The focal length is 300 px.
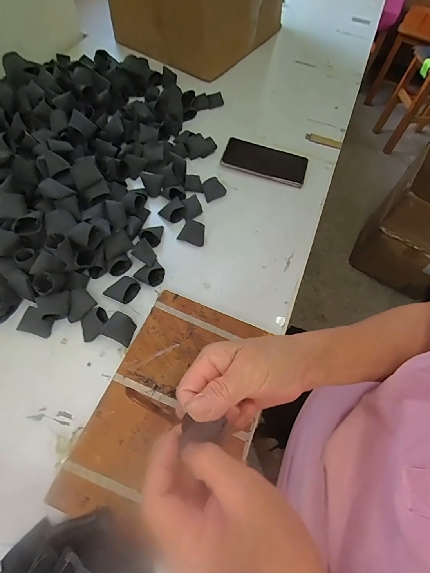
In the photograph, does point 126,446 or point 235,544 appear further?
point 126,446

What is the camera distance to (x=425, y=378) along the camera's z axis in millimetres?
248

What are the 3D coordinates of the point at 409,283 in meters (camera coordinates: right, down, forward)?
(0.806, -0.012, 1.253)

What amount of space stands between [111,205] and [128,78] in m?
0.369

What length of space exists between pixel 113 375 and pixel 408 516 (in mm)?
315

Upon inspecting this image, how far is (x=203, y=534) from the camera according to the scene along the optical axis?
16.0 cm

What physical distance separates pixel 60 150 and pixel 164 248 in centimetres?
22.8

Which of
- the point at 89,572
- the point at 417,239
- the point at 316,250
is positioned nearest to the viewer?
the point at 89,572

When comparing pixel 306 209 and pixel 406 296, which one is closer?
pixel 306 209

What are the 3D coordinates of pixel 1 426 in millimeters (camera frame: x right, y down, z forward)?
(-251, 165, 356)

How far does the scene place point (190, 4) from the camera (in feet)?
2.023

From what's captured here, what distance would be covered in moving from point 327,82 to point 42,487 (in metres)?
0.965

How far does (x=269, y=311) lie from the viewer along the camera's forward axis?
449 mm

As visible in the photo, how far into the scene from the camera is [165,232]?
0.502 m

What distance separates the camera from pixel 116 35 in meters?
0.773

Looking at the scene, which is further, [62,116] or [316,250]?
[316,250]

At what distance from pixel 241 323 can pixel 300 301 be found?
94.6 centimetres

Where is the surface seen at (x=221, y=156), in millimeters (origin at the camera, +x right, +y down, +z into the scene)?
(13, -249, 581)

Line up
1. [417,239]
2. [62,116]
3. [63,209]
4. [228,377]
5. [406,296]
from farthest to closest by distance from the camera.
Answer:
[406,296] > [417,239] > [62,116] > [63,209] > [228,377]

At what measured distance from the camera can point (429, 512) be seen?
7.93 inches

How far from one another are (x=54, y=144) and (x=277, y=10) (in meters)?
0.696

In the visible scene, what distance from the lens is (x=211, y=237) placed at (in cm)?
49.9

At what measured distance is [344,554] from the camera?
25.4 centimetres
